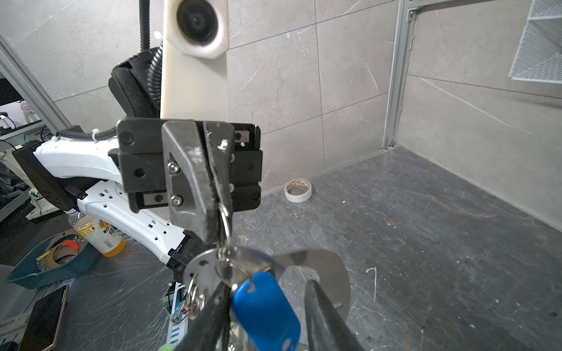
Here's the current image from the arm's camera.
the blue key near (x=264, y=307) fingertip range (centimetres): 1.2
